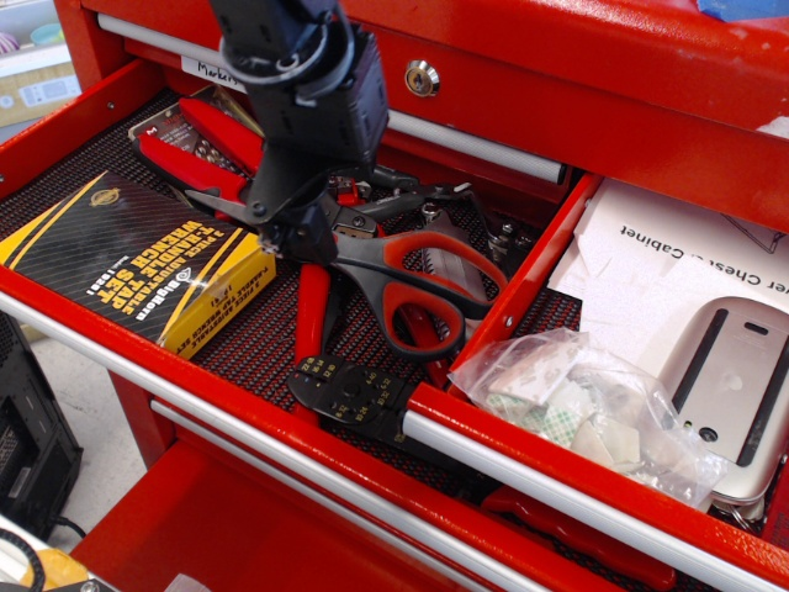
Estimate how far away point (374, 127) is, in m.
0.29
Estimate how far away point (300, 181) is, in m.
0.30
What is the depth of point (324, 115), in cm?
27.8
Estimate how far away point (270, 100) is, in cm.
27.9
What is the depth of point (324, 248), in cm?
32.7
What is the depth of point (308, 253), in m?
0.32
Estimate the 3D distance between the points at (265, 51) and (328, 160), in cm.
5.4
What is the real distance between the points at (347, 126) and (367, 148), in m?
0.01
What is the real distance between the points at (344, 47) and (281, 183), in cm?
5.9
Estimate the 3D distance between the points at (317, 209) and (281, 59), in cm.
6.9
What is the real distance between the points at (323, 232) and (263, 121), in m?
0.05
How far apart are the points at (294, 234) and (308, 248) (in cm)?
1.0
